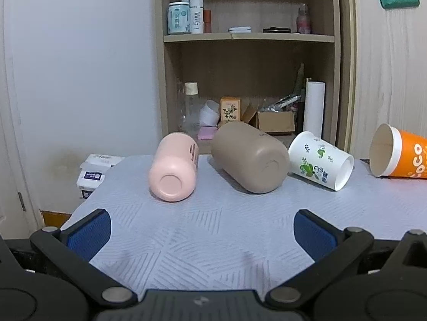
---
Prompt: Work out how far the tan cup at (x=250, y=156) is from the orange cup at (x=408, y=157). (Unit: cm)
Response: 25.2

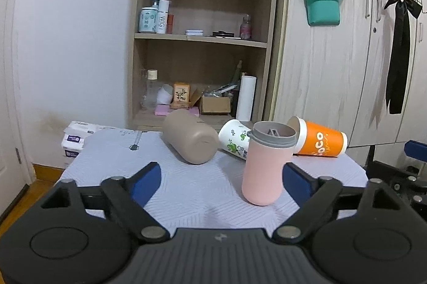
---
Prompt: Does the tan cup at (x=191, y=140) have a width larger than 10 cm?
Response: no

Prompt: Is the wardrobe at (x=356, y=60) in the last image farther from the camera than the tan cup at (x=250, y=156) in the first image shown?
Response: yes

